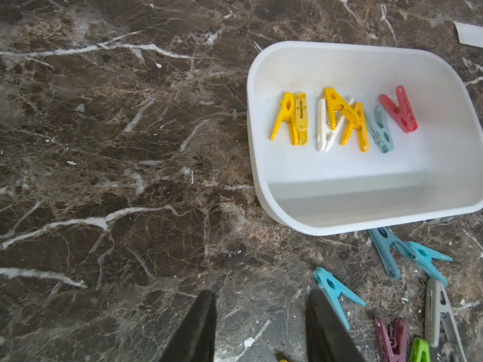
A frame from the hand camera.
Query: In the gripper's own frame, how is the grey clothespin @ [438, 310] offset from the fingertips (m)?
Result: 0.178 to the right / 0.146 down / 0.097 forward
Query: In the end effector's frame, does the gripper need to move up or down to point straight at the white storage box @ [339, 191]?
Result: down
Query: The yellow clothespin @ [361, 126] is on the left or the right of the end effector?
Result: right
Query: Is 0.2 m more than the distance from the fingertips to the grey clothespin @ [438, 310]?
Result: No
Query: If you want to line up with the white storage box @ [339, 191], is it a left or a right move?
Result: right
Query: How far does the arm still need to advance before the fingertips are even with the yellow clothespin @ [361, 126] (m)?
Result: 0.213
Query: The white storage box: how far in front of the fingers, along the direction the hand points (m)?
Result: 0.166
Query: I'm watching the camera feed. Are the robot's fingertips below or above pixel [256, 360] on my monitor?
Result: Above
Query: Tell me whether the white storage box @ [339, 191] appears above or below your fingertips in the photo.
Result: Above
